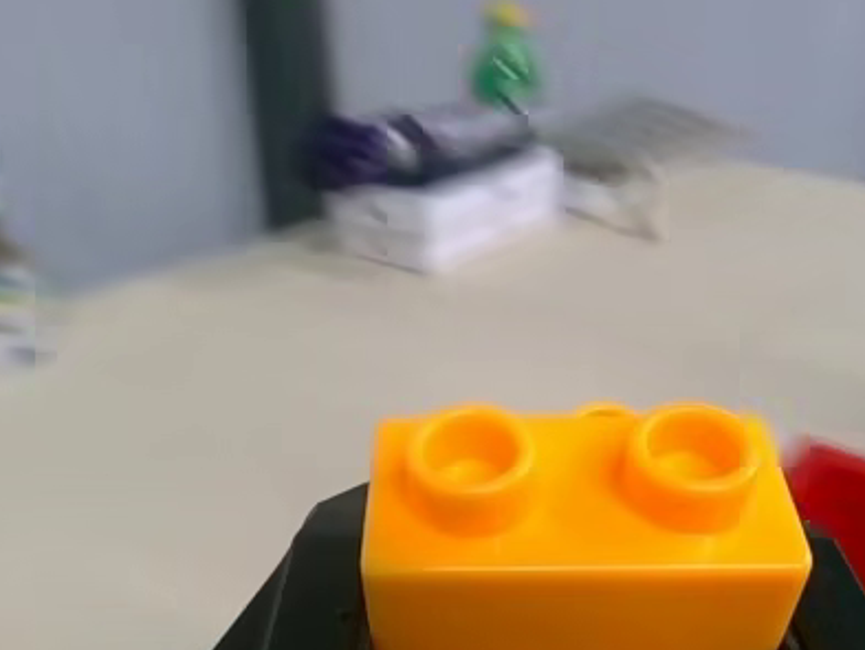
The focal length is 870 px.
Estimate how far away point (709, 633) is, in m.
0.068
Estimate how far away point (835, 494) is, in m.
0.242
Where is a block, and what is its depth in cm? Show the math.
Position in the image: (582, 576)
Endpoints: (364, 587), (802, 582)
Size in pixels = √((802 - 364)² + (587 - 582)²) = 438 px
Actual size ≈ 3.3 cm
Distance = focal length × actual size / size in pixels = 870 × 3.3 / 438 = 6.6 cm
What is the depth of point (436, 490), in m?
0.066
